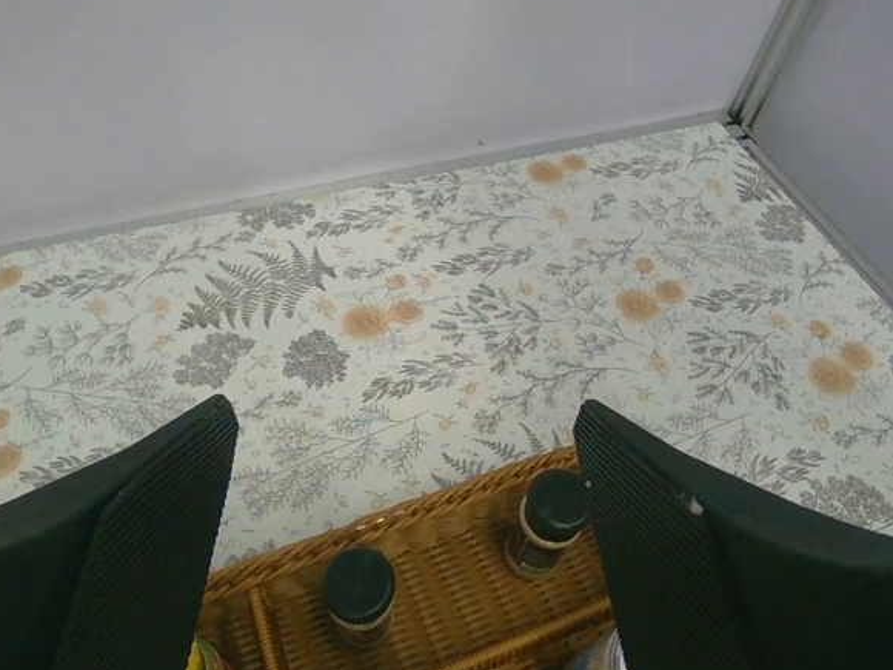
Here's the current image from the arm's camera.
remaining stroke from the jaw tips to the wicker seen at <474, 619> (millimeters): 57
L/R of the wicker seen at <474, 619> w.r.t. gripper: right
the black knobbed lid seen at <357, 575> lateral side vs the fingertips: left
the black knobbed lid seen at <357, 575> along-axis offset from the gripper tips (millimeters): 50
